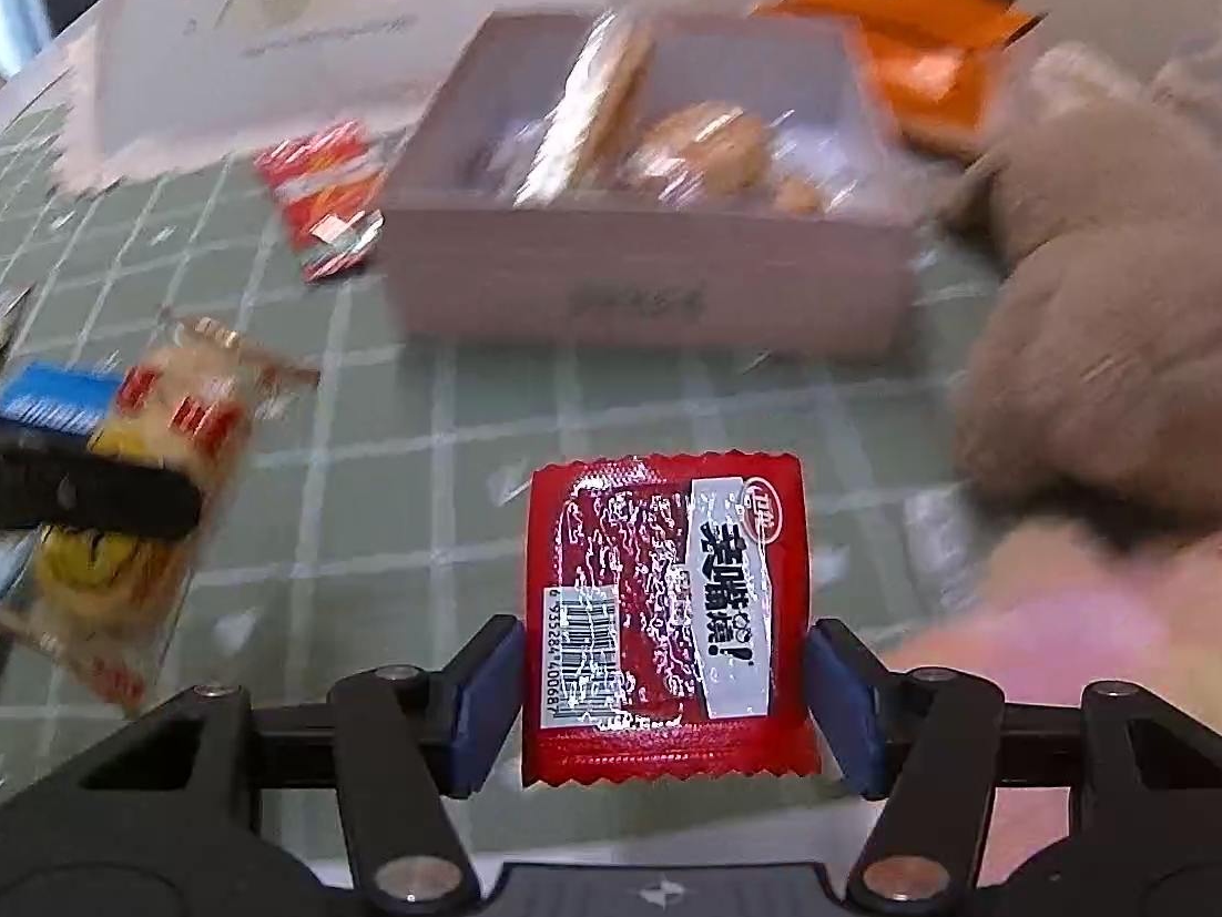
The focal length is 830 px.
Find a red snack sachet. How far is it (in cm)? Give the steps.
Location: (669, 619)
Edge pixels: (657, 454), (672, 777)
Size in pixels = √((672 − 657)² + (777 − 454)²) = 323 px
True size ≈ 5.1 cm
Depth = focal length × true size ÷ size in pixels = 830 × 5.1 ÷ 323 = 13.1 cm
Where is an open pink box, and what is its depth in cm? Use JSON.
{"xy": [644, 281], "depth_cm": 29.4}
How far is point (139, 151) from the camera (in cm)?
44.0
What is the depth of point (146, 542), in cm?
16.1
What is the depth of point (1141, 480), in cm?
19.7
